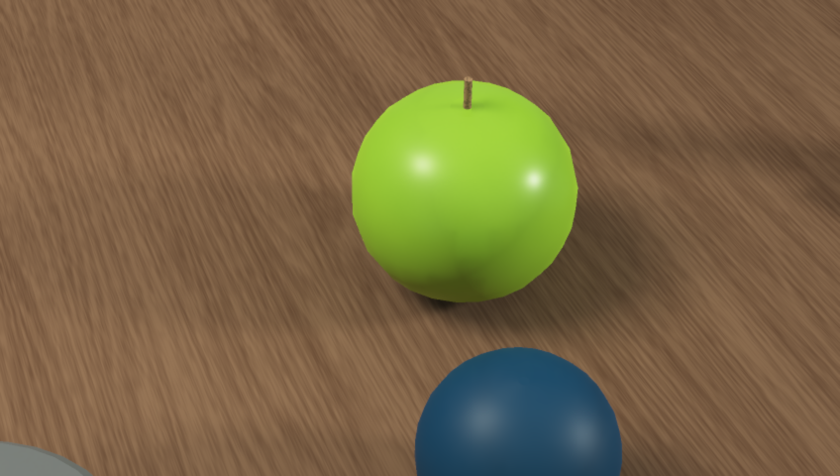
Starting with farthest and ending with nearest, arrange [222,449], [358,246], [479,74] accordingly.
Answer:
[479,74] → [358,246] → [222,449]

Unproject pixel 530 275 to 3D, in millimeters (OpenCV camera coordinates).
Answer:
(34, 11, 403)

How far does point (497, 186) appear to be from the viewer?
382 mm

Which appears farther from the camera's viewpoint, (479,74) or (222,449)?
(479,74)

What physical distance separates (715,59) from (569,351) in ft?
0.59

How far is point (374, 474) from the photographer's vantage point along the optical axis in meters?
0.37

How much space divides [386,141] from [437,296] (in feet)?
0.17

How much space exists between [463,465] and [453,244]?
83 millimetres

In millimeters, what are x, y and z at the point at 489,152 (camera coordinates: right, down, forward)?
(21, -25, 384)

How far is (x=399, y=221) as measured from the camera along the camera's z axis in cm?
38.8

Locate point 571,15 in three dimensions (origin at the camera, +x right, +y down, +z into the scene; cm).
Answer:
(6.4, -9.5, 55.7)

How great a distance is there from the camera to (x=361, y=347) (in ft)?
1.35

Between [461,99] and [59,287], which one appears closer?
[461,99]

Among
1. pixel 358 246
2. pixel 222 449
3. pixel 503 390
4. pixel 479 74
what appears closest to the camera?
pixel 503 390

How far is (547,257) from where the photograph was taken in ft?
1.32

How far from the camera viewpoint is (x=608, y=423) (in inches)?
13.06

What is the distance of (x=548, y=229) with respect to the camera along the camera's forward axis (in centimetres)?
39.3

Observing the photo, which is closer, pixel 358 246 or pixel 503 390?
pixel 503 390

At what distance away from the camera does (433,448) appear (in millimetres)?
330

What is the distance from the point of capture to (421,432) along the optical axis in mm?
337

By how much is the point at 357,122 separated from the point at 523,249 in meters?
0.13

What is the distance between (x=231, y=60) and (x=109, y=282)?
13.3 cm

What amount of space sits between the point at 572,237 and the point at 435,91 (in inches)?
3.17
